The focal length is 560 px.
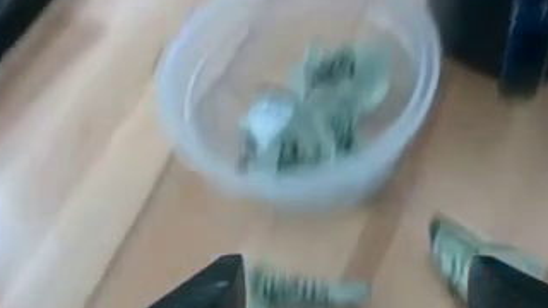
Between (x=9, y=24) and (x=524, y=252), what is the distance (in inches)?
11.98

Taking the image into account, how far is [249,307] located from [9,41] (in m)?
0.224

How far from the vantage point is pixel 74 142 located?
0.960ft

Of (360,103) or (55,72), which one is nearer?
(360,103)

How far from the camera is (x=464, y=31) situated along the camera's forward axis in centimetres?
24.2

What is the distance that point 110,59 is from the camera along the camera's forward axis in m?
0.318

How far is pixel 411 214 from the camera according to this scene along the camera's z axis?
23.2cm

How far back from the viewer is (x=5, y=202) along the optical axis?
28.2cm

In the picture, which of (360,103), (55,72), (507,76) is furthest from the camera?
(55,72)

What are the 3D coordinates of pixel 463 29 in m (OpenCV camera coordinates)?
(0.084, -0.055, 0.242)

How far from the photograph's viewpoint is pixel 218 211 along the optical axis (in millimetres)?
253

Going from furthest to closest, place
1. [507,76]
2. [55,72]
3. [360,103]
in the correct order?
[55,72] > [360,103] > [507,76]

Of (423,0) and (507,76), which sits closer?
(507,76)

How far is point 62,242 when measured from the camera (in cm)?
26.3

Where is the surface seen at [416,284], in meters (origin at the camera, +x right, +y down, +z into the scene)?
(0.057, 0.052, 0.217)

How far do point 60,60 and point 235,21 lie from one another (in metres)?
0.126

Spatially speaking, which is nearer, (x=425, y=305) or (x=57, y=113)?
(x=425, y=305)

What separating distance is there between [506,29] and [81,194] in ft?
0.680

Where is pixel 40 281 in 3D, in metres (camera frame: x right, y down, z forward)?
(-0.106, 0.058, 0.255)

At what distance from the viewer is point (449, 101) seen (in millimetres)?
257

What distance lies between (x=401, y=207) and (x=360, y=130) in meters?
0.039

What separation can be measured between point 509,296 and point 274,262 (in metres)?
0.156

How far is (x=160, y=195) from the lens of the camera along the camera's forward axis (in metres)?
0.264
